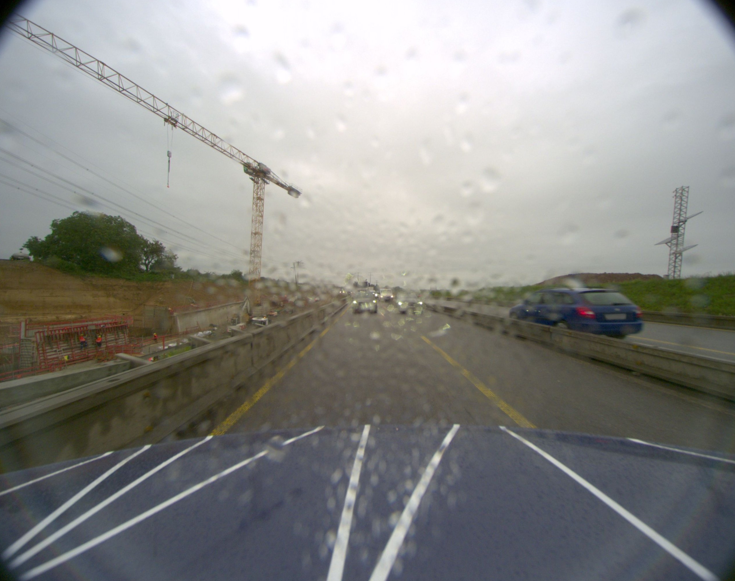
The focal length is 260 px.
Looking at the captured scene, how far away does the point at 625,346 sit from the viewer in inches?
221

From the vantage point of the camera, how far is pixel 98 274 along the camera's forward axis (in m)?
57.4

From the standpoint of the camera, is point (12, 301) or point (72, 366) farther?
point (12, 301)

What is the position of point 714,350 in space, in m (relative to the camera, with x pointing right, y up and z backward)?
(6.39, -1.10, -4.83)

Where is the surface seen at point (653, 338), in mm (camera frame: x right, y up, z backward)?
(5542, -928, -5074)

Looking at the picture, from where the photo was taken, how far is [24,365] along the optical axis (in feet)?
93.0

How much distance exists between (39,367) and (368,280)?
40334 mm

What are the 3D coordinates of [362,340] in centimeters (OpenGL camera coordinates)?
(-17, -166, -882)

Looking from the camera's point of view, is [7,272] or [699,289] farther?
[7,272]

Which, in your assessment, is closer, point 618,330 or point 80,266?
point 618,330

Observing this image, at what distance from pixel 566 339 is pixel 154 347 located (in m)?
51.9

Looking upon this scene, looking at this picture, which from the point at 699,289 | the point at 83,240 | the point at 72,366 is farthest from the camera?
the point at 83,240

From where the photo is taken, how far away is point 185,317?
50235 millimetres

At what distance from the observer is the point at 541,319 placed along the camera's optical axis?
8374 mm

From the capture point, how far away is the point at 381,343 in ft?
26.7

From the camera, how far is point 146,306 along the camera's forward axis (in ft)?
160

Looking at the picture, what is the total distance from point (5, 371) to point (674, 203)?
236ft

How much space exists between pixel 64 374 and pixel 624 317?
46.3 m

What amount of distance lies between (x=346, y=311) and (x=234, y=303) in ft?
193

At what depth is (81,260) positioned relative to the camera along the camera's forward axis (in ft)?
191

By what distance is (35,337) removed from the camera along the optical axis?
95.0ft

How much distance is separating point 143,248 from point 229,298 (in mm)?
31005

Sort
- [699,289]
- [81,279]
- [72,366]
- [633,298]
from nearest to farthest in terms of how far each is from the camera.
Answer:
[633,298]
[699,289]
[72,366]
[81,279]
